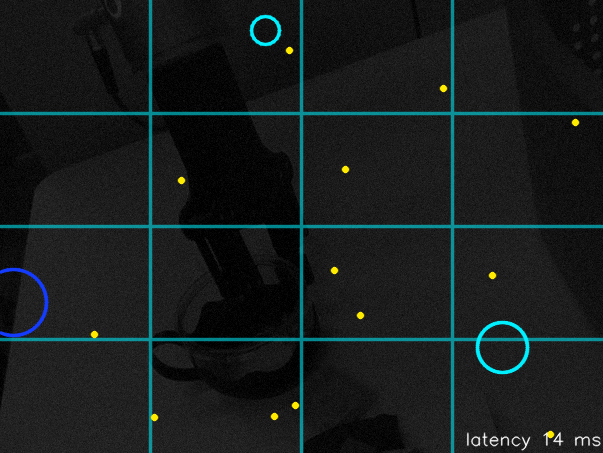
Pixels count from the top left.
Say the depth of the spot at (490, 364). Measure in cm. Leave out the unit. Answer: 40.4
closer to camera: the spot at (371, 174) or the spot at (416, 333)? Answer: spot at (416, 333)
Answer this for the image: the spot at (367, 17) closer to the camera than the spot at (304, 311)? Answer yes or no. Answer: no
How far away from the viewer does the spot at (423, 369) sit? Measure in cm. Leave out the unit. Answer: 41.3
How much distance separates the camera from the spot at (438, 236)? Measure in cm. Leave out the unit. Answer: 49.2
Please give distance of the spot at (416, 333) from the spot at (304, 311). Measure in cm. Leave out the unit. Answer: 6.7
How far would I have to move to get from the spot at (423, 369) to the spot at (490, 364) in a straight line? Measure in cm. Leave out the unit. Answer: 3.3
